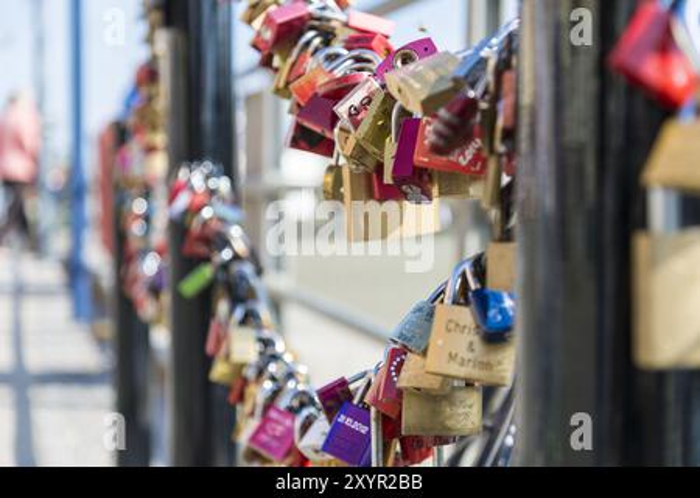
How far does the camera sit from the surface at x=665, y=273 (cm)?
Close to 92.8 cm.
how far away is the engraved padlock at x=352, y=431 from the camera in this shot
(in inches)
Maybe 53.4 in.
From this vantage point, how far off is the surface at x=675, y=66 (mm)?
Depth: 924 mm.
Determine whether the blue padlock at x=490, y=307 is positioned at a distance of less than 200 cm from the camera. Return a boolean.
true
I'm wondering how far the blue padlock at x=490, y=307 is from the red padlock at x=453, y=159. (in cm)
The distance is about 9.8 cm.
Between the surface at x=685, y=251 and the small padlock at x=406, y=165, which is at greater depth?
The small padlock at x=406, y=165 is farther.
